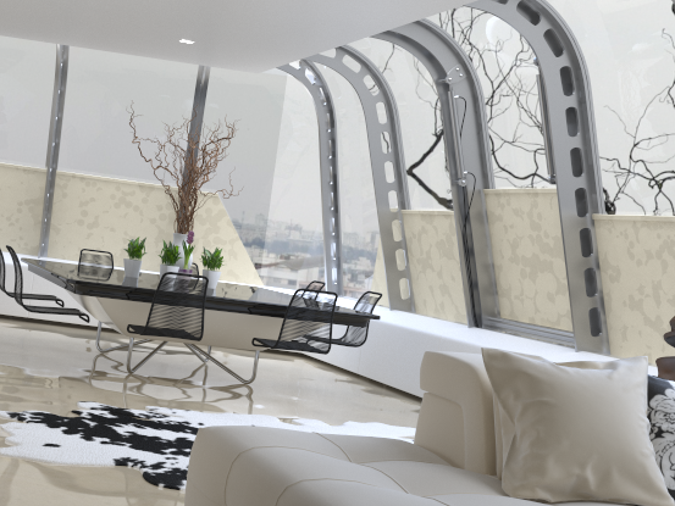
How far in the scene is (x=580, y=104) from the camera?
802 cm

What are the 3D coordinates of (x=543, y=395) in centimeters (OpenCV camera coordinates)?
(69, 48, 372)

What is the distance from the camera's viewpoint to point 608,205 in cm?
799

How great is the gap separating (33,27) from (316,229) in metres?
4.25

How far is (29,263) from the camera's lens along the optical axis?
961cm

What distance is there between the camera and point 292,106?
12144 millimetres

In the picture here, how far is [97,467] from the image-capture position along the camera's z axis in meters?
5.19

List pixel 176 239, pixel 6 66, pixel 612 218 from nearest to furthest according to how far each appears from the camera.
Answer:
pixel 612 218 → pixel 176 239 → pixel 6 66

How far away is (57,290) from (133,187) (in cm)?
144

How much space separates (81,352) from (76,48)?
3676 mm

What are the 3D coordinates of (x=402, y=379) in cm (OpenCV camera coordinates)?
(58, 115, 997)

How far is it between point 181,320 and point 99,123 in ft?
16.4

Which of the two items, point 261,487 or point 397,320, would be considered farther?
point 397,320

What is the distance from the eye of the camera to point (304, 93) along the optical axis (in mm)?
12058

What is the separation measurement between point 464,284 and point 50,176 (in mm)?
5114

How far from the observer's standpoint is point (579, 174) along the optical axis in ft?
26.7

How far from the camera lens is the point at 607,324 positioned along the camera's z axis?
814 cm

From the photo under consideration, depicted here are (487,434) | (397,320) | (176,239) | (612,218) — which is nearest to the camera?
(487,434)

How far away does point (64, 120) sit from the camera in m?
11.9

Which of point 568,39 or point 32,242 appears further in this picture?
point 32,242

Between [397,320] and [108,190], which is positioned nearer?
[397,320]

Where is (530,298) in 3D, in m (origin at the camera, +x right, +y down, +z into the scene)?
(1.57, 0.37, 9.02)

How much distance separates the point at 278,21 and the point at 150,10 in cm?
103
